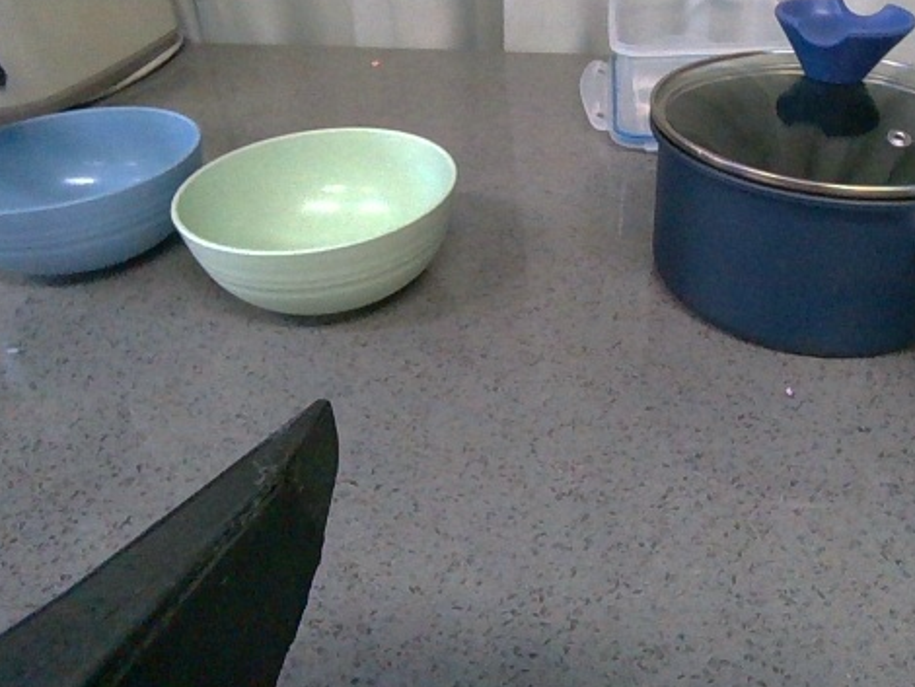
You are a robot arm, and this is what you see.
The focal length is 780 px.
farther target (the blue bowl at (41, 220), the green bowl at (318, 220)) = green bowl
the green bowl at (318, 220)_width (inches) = 5.0
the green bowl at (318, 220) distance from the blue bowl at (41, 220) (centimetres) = 13.1
